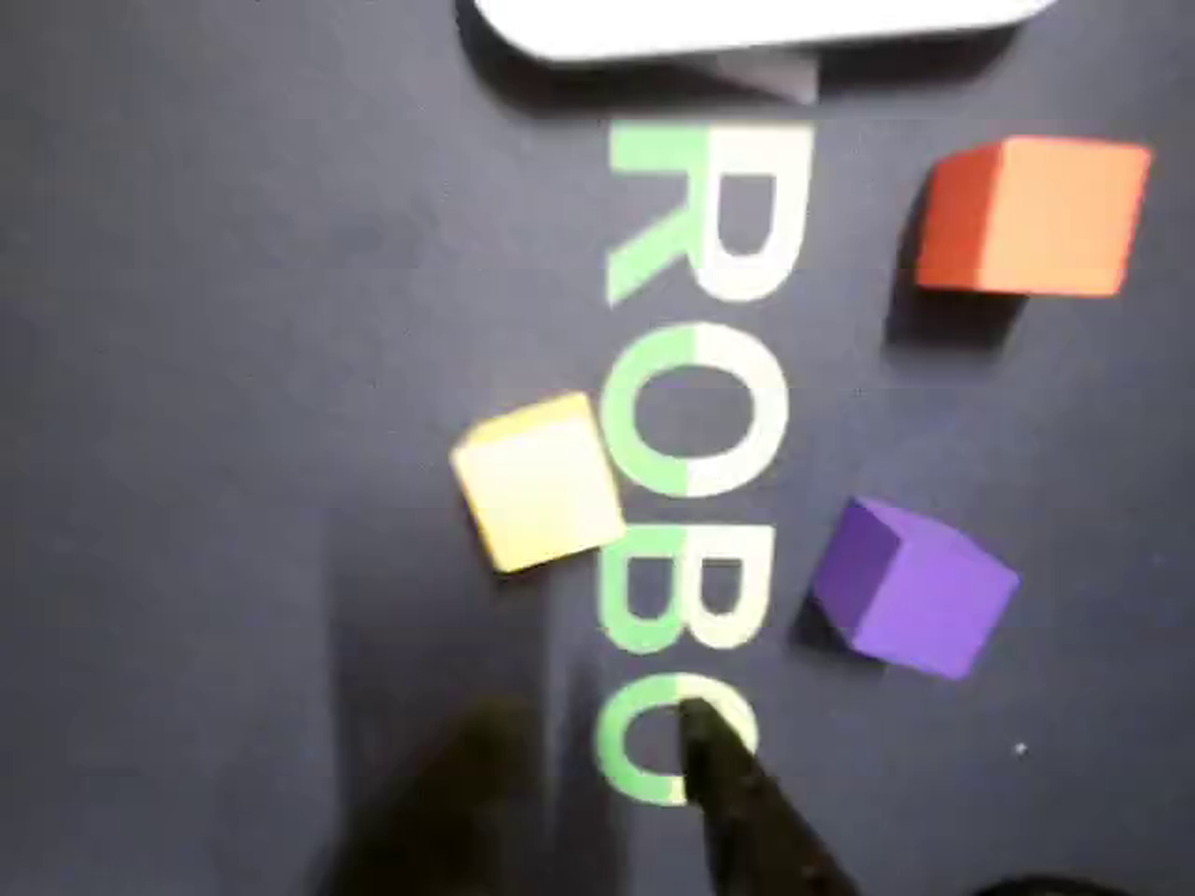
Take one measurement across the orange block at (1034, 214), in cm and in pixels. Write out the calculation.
True size ≈ 2.5 cm
Edges: (1029, 294), (1039, 138)
Apparent size = sqrt((1039 - 1029)^2 + (294 - 138)^2) = 156 px
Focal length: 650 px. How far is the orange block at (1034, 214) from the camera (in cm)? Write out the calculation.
Distance from the camera = focal length * true size / apparent size = 650 * 2.5 / 156 = 10.4 cm
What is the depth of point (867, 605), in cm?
13.2
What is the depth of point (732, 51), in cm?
11.8
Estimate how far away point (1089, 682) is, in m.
0.164
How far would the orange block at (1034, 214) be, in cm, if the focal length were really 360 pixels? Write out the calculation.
Distance from the camera = focal length * true size / apparent size = 360 * 2.5 / 156 = 5.8 cm
